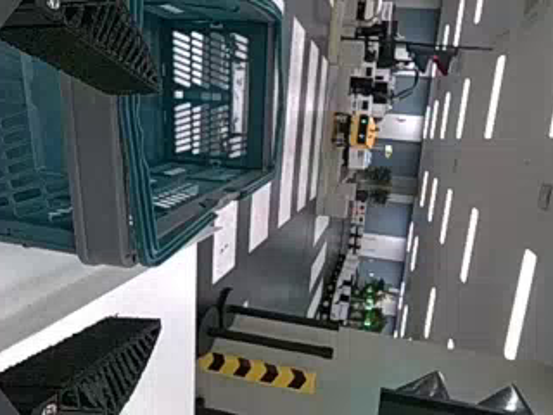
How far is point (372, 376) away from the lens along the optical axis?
97.75 inches

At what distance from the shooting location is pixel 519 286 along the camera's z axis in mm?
3811

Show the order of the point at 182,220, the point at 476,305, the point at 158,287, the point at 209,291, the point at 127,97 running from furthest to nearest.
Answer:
the point at 476,305, the point at 209,291, the point at 158,287, the point at 182,220, the point at 127,97

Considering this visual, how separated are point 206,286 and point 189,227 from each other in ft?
7.753

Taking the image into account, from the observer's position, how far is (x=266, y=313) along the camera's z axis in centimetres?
285.9

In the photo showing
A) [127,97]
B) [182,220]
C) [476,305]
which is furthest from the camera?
[476,305]

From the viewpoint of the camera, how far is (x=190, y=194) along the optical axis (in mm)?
373

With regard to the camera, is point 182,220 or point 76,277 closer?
point 182,220

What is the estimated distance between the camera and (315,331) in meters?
3.072

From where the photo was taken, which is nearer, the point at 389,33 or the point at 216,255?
the point at 216,255

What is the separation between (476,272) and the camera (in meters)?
5.467

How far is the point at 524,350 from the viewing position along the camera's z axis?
353.0cm

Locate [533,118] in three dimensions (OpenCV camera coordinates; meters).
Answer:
(2.944, -1.024, 4.068)

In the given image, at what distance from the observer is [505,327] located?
4.079 m

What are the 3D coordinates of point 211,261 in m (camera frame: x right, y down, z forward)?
(-0.434, 0.370, 2.585)

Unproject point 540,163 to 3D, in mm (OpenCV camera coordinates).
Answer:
(2792, -468, 3754)

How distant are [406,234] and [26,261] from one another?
504.86 inches

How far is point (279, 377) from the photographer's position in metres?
2.462

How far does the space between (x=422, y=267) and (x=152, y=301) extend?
10456 mm

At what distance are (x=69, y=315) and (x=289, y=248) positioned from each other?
15.272 feet

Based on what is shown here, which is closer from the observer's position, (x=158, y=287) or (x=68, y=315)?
(x=68, y=315)

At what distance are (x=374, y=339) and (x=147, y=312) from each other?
9.018 feet

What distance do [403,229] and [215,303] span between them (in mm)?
10680
